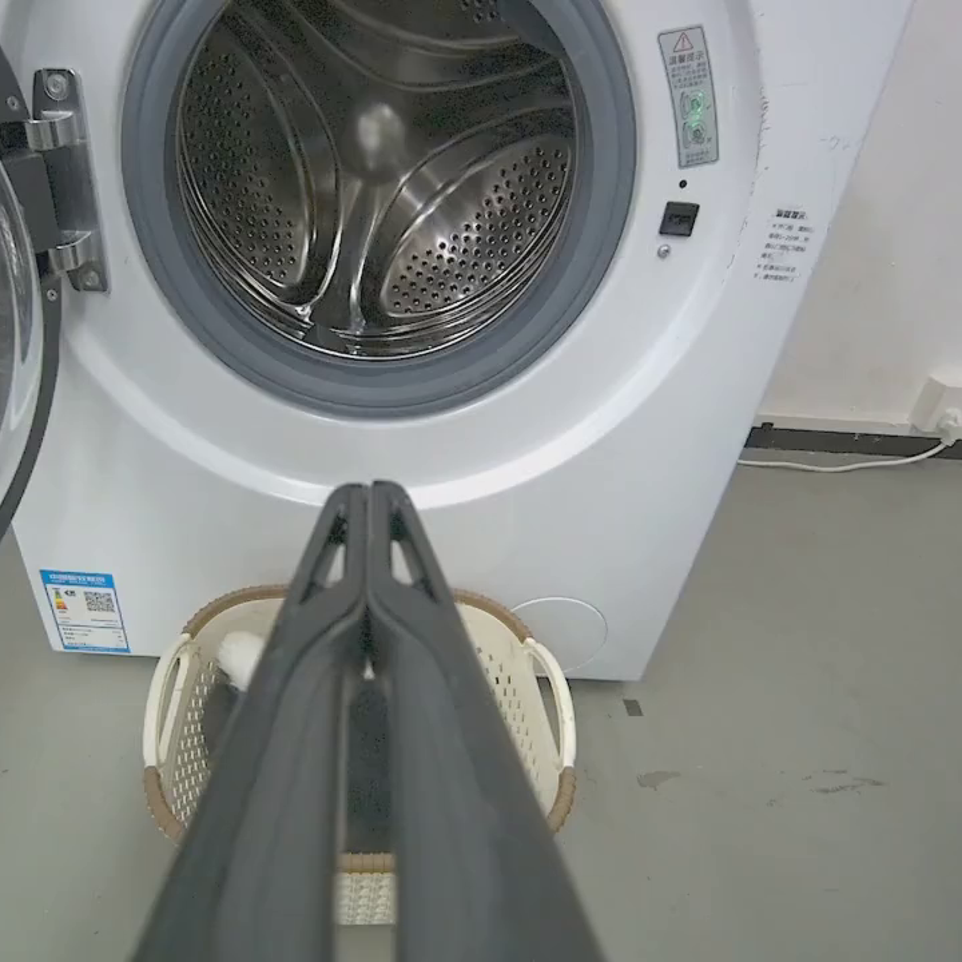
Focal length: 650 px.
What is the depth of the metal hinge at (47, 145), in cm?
39.3
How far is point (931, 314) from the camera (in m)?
1.00
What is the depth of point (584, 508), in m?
0.54
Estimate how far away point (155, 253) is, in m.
0.45
